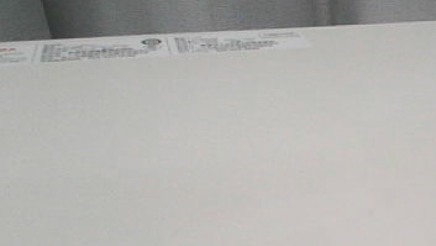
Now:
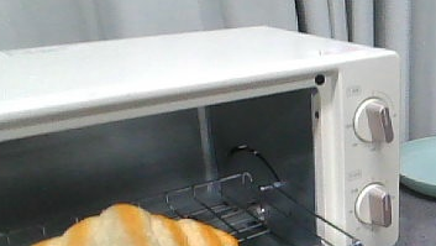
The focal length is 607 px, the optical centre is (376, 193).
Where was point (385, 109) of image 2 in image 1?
out of view
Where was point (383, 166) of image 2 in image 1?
out of view
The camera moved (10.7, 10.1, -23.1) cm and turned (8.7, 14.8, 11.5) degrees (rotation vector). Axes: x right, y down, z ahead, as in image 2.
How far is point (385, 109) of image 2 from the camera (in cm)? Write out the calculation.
Same point in image 1: out of view, so can't triangulate
Depth by eye ~ 44.6 cm
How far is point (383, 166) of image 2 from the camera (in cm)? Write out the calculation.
Same point in image 1: out of view, so can't triangulate
Depth by eye ~ 47.3 cm
